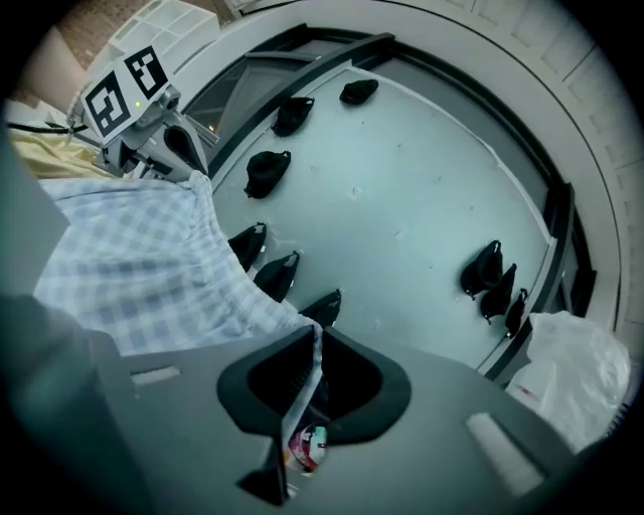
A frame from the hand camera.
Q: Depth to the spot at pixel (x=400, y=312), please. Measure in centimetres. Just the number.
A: 49.9
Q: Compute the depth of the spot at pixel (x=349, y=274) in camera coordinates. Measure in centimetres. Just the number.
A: 53.8
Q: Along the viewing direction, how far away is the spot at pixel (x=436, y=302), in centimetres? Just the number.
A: 47.4
